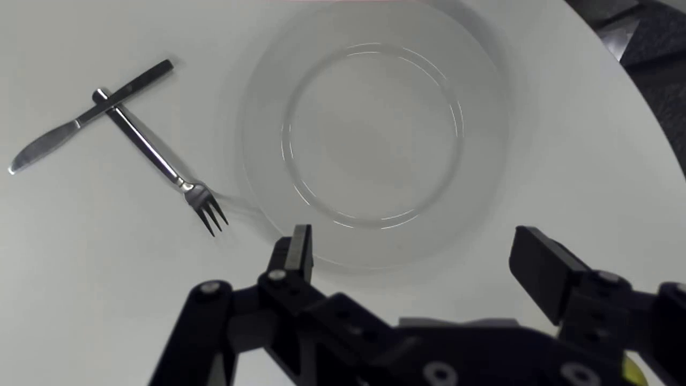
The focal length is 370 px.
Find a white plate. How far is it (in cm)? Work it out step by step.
Location: (375, 118)
Endpoints: (243, 134), (507, 134)
Size in the image = 507 - 243 = 264 px
True size ~ 25.3 cm
Distance from the camera = focal length * true size / size in the image = 370 * 25.3 / 264 = 35.5 cm
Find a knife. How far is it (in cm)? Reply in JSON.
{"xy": [58, 135], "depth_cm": 37.0}
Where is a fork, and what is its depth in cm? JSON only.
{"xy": [196, 192], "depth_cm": 37.5}
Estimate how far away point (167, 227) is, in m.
0.382
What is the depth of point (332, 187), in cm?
37.0
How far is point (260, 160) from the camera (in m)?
0.355
